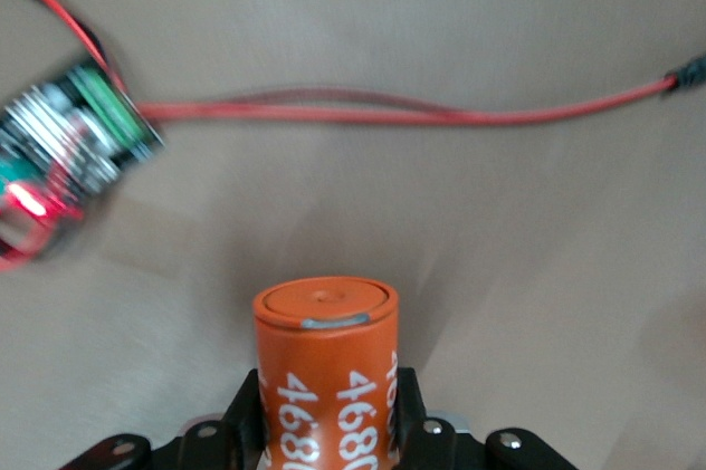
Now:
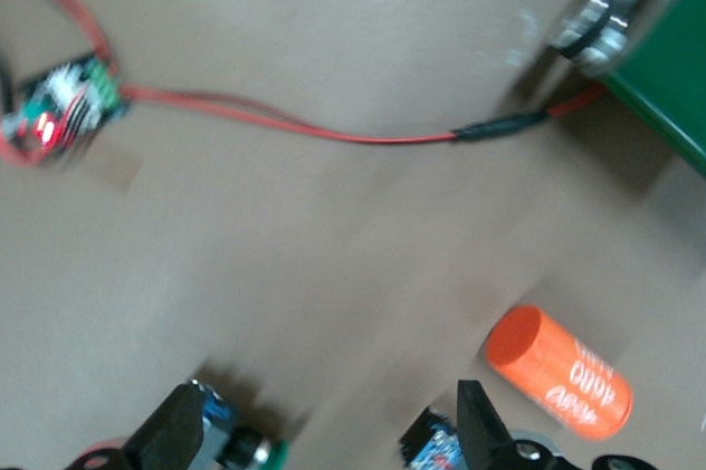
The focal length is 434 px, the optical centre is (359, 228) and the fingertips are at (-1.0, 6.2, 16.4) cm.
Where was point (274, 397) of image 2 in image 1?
out of view
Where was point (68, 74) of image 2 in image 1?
[47, 103]
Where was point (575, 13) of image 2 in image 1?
out of view
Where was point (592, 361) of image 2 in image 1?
out of view
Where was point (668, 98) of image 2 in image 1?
out of view
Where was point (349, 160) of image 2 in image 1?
[516, 154]
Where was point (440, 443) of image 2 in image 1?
out of view
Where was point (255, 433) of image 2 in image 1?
out of view
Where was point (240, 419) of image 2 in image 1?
out of view
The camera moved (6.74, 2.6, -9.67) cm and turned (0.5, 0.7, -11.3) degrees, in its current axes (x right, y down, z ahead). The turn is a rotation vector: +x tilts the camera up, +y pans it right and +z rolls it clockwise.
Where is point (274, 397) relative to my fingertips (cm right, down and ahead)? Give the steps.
Same point in image 1: out of view, so can't triangulate
Depth ≈ 28.0 cm
Right of the camera ≈ -5.6 cm
Down from the camera ≈ 11.0 cm
From the fingertips = (right, down, depth) - fingertips = (-5.6, 11.0, 28.0) - (-1.0, 6.2, 16.4) = (-4.6, 4.8, 11.6) cm
Between the fingers? no
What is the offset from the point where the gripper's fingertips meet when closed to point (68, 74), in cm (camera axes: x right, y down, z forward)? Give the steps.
Same point in image 1: (47, 103)
Lens distortion: small
With the camera's turn undone = (47, 103) rotated by (-0.5, -0.7, 11.3) degrees = (70, 47)
Disparity in y = 47 - 74 = -27 px
Pixels from centre = 47 - 228 = -181 px
Depth = (focal length · move down - pixels from centre · move ahead) / disparity = (434 · 2.6 - (-181) · (-9.67)) / (-27) = (1128.4 - 1750.27) / (-27) = -621.87 / (-27) = 23.0 cm
Right of the camera ≈ -15.6 cm
Down from the camera ≈ -8.3 cm
From the fingertips = (right, down, depth) - fingertips = (-15.6, -8.3, 23.0) - (-1.0, 6.2, 16.4) = (-14.6, -14.5, 6.6) cm
Between the fingers? no
